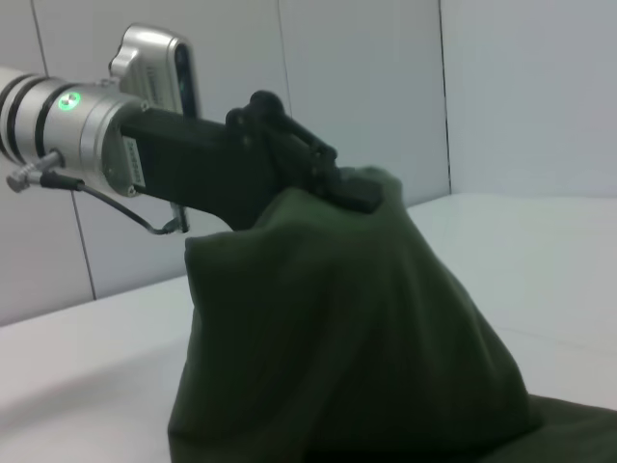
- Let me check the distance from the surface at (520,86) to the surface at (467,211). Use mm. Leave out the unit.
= 261
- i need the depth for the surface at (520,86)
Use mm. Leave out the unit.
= 1115
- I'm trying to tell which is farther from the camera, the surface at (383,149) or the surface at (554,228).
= surface at (383,149)
